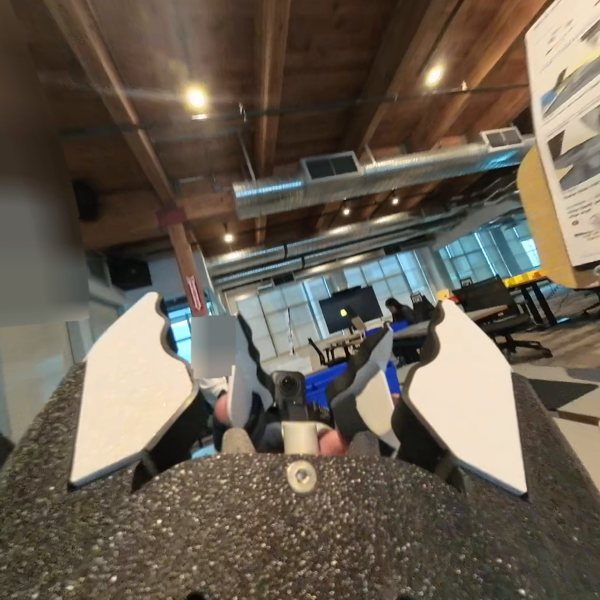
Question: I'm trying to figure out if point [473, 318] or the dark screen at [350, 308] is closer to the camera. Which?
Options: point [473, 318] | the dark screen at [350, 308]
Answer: point [473, 318]

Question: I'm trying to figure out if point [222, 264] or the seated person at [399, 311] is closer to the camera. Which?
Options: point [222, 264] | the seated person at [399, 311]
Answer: the seated person at [399, 311]

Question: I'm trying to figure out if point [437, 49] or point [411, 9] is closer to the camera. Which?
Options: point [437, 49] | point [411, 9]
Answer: point [411, 9]

